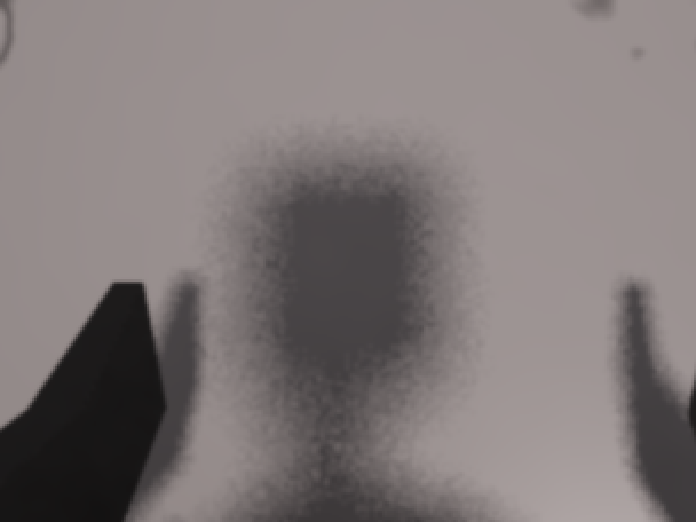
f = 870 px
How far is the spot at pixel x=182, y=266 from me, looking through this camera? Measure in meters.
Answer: It's about 0.157 meters away.
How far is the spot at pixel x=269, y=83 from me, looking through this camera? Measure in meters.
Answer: It's about 0.162 meters away.
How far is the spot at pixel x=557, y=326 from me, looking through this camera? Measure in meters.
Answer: It's about 0.145 meters away.
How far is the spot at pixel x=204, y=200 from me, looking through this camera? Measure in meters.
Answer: It's about 0.159 meters away.
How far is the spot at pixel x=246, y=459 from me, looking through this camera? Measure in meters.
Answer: It's about 0.149 meters away.
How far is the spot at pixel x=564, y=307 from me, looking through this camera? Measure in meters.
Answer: It's about 0.146 meters away.
